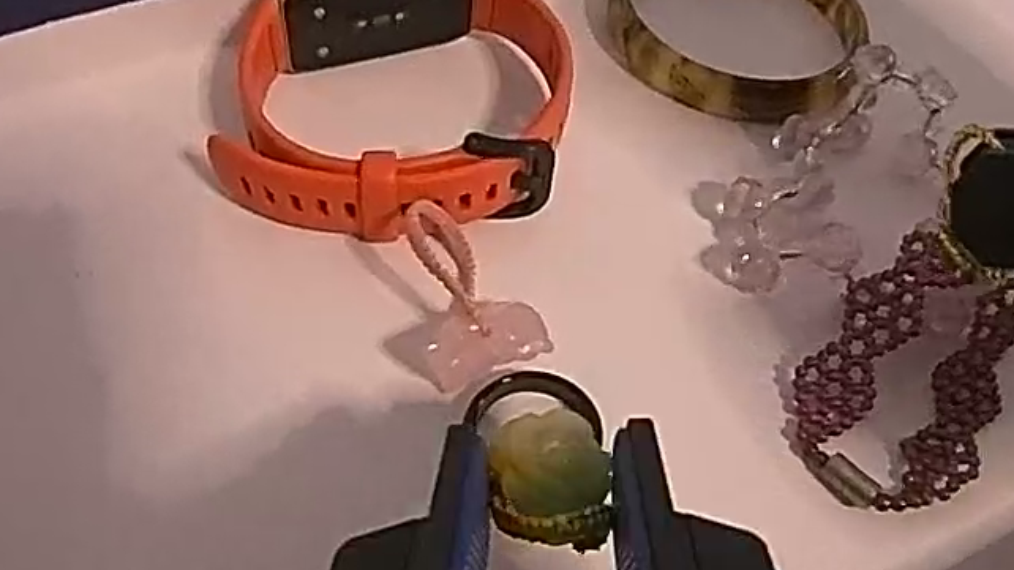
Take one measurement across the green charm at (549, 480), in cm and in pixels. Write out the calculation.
Physical span: about 1.8 cm
Edges: (549, 408), (549, 543)
Apparent span = 543 - 408 = 135 px
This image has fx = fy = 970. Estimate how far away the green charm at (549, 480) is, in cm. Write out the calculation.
Depth = focal length * physical span / apparent span = 970 * 1.8 / 135 = 12.9 cm
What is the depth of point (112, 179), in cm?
18.0
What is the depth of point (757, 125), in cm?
20.4
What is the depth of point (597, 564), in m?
0.142
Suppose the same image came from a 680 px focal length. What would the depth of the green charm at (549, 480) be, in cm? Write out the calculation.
Depth = focal length * physical span / apparent span = 680 * 1.8 / 135 = 9.1 cm
